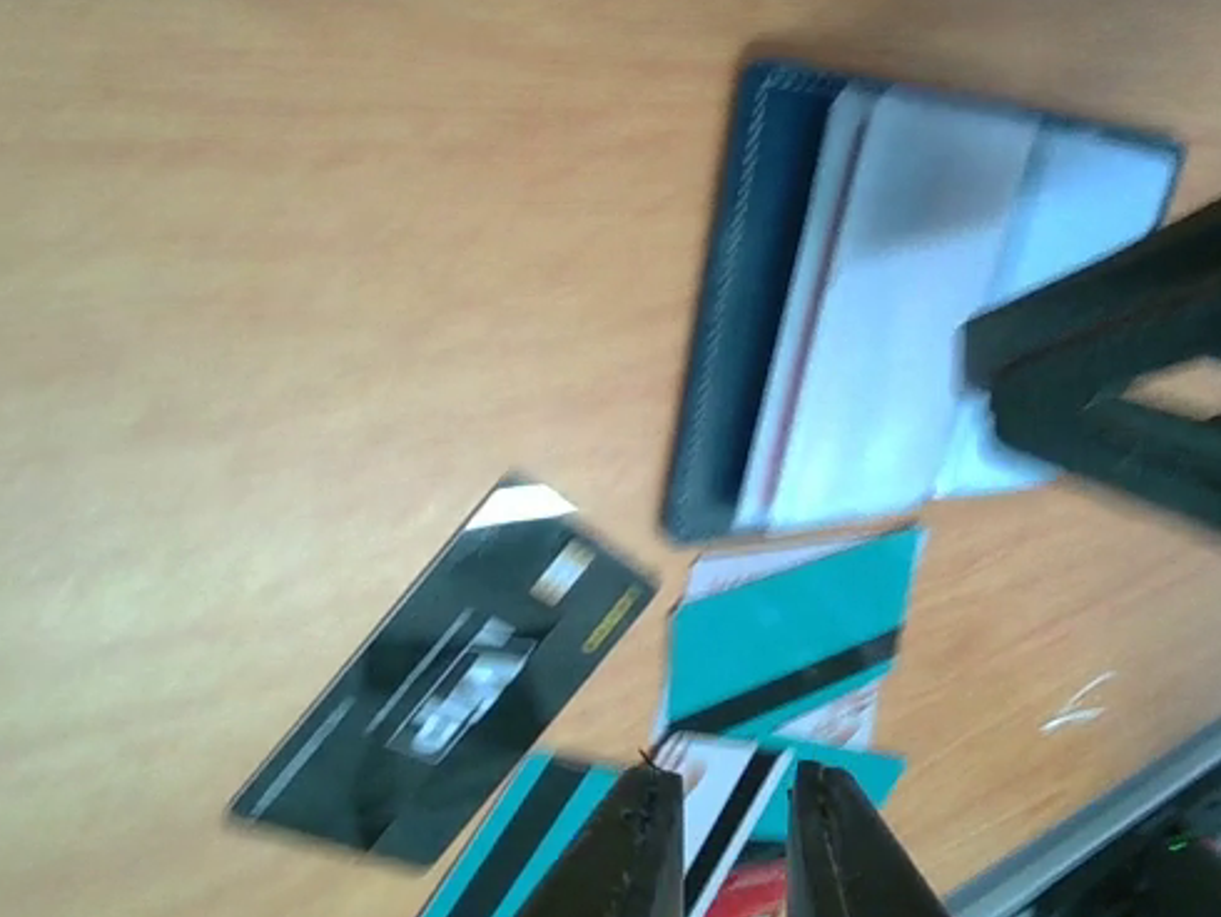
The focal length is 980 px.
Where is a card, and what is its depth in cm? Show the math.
Pixel: (442, 703)
Edge pixels: (327, 840), (584, 529)
Size in pixels = √((584 − 327)² + (840 − 529)²) = 403 px
Real size ≈ 8.3 cm
Distance from the camera = focal length × real size ÷ size in pixels = 980 × 8.3 ÷ 403 = 20.2 cm
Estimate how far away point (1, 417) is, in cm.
13.4
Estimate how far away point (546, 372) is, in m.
0.184
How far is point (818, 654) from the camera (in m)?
0.275
